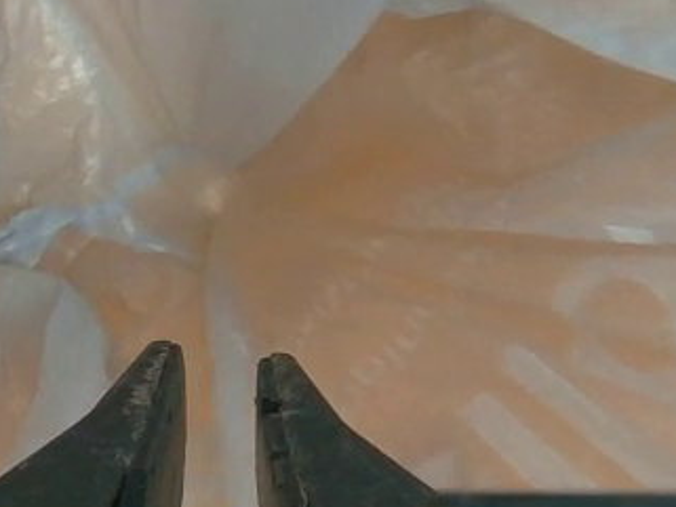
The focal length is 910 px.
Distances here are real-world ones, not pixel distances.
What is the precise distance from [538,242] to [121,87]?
13.6cm

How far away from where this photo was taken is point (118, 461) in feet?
0.303

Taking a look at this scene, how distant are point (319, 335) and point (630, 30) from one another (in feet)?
0.390

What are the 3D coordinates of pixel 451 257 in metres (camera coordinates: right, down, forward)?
(0.030, 0.001, 0.249)

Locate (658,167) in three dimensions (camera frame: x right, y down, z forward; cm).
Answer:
(6.7, -1.8, 20.1)

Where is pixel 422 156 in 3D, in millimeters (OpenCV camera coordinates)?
(23, -27, 263)

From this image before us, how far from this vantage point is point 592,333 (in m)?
0.212

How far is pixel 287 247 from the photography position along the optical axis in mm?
290

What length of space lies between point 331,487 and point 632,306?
135mm

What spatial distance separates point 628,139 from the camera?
8.25 inches

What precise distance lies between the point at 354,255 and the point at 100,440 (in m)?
0.177

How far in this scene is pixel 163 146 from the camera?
30.1 centimetres

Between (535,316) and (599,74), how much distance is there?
2.27 inches

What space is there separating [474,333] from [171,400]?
12.4 cm

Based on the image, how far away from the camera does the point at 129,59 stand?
0.276 m

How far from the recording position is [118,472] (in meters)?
0.090

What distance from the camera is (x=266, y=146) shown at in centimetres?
30.2

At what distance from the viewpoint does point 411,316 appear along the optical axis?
247 mm
